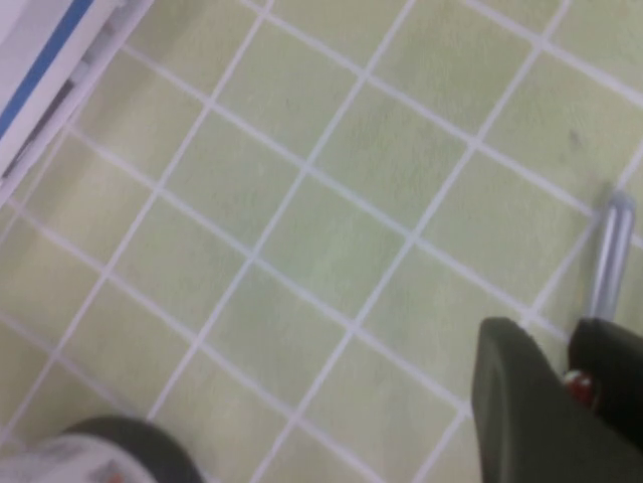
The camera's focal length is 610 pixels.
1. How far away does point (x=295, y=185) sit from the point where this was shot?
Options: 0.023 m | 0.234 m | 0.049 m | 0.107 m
0.234 m
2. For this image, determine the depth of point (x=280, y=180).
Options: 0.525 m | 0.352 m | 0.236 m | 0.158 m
0.236 m
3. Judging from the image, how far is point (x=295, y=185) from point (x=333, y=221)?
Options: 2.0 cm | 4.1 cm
2.0 cm
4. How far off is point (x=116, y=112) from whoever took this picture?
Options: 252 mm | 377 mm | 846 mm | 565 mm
252 mm
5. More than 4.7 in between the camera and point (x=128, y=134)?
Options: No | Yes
Yes
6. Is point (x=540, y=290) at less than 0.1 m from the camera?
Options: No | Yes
No
